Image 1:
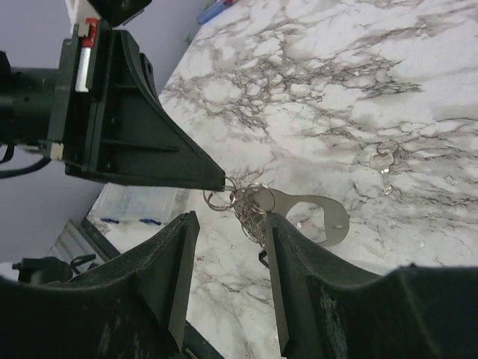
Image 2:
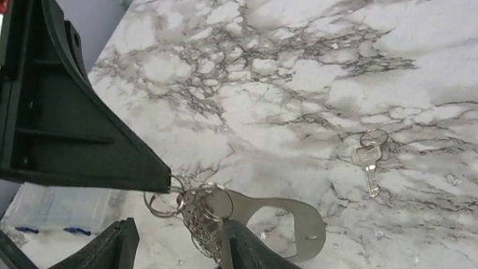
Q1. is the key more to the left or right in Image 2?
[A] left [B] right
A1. [B] right

